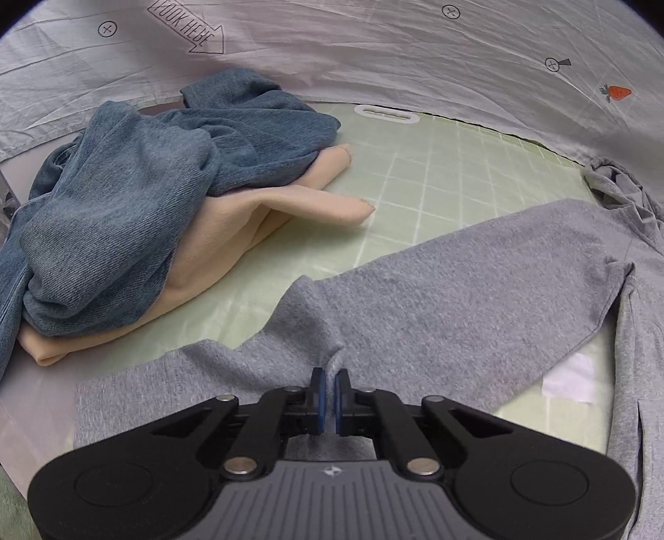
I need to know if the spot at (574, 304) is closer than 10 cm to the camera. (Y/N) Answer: N
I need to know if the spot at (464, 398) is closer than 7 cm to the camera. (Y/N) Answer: N
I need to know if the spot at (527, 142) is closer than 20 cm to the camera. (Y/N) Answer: N
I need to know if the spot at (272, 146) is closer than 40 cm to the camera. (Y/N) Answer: Y
